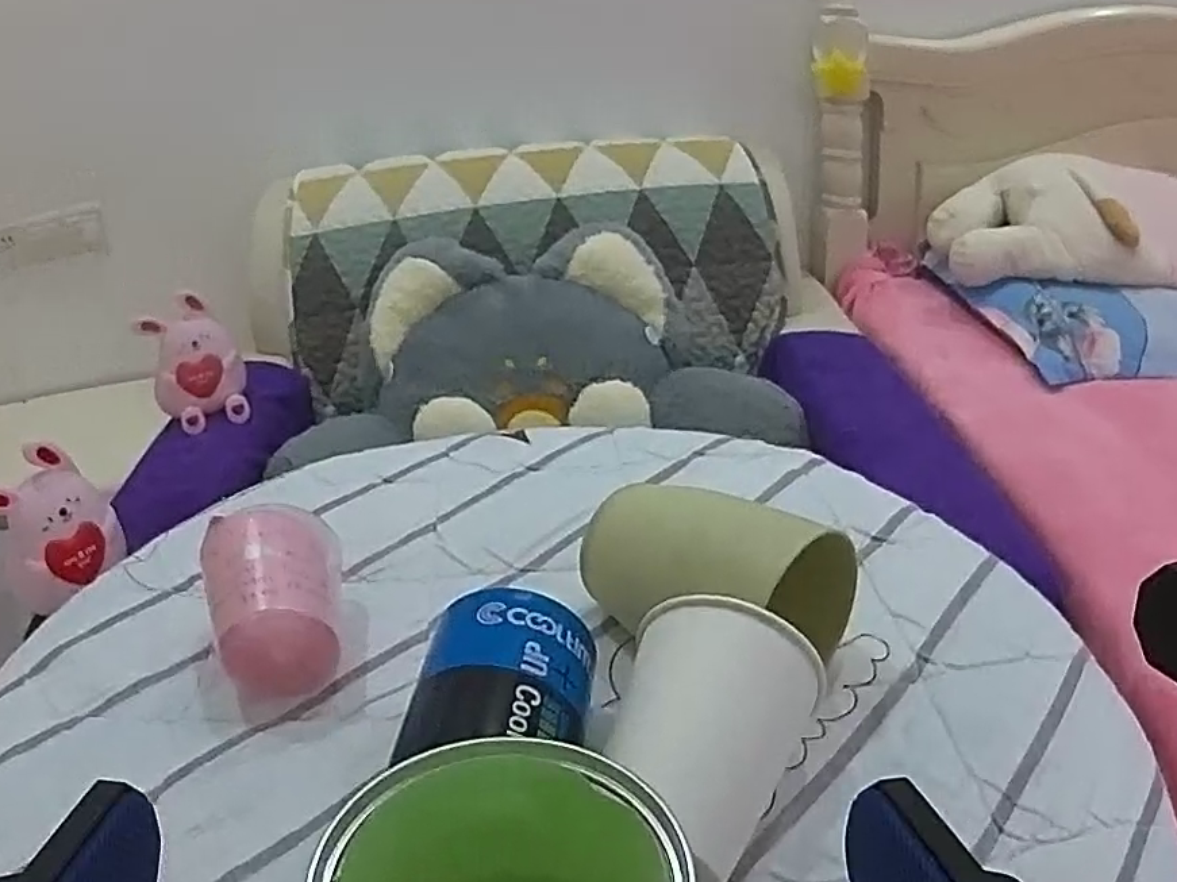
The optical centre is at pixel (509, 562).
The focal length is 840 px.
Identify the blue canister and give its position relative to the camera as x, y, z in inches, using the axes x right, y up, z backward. (0.2, -1.7, -10.9)
